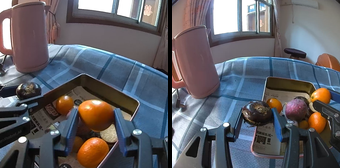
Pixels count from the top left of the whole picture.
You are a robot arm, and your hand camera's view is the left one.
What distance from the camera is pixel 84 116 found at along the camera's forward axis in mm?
109

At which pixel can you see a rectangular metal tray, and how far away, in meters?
[113,94], 0.236 meters

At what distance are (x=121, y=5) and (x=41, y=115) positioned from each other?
1.594m

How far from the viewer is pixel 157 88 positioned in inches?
10.02

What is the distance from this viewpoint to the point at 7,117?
99mm

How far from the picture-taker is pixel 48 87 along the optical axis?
10.99 inches

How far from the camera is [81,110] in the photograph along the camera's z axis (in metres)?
0.115

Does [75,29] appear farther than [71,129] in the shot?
Yes

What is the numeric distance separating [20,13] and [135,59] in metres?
1.842

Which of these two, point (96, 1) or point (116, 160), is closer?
point (116, 160)

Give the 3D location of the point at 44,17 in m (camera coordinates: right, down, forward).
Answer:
(-0.133, -0.212, 0.294)

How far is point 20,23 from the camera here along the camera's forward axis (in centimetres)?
25.4

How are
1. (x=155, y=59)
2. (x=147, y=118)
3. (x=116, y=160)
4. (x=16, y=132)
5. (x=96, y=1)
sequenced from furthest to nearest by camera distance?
(x=155, y=59) > (x=96, y=1) > (x=147, y=118) > (x=116, y=160) > (x=16, y=132)

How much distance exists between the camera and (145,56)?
5.899 ft

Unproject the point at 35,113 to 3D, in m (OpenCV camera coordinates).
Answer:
(-0.096, 0.057, 0.196)

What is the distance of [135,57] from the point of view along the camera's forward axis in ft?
5.552

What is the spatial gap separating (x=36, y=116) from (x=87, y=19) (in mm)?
1126

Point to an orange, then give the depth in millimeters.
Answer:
[96, 117], 104 millimeters
